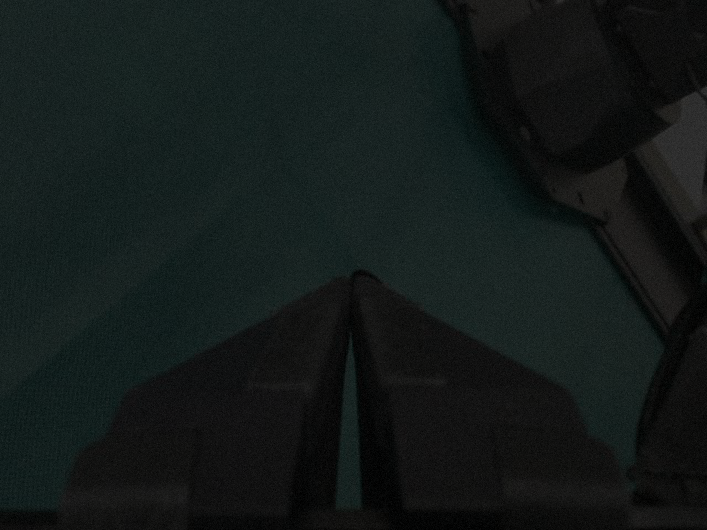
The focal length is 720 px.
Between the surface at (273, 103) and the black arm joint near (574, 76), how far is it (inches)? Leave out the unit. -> 10.4
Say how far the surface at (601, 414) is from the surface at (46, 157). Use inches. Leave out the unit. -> 16.1
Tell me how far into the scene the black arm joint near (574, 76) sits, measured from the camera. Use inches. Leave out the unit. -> 20.9
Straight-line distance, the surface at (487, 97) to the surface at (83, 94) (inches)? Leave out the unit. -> 12.6
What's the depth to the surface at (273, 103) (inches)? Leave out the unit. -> 14.8
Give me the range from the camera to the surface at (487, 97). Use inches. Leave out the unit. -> 20.8
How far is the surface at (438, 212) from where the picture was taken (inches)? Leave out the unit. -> 17.9
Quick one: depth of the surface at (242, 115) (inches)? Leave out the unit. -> 14.1
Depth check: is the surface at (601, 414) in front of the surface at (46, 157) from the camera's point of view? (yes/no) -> no
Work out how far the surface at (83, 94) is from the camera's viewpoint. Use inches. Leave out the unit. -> 11.6
